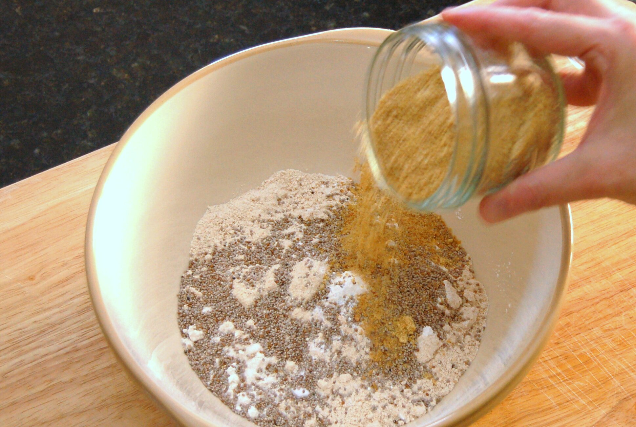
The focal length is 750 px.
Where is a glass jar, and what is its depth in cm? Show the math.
Location: (477, 112)
Endpoints: (367, 101), (563, 123)
Size in the image = √((563 - 367)² + (123 - 101)²) = 197 px
Physical size ≈ 8.3 cm
Distance = focal length · physical size / size in the image = 750 · 8.3 / 197 = 31.6 cm
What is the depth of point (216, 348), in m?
0.411
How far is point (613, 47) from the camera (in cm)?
30.3
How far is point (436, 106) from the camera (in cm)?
34.4
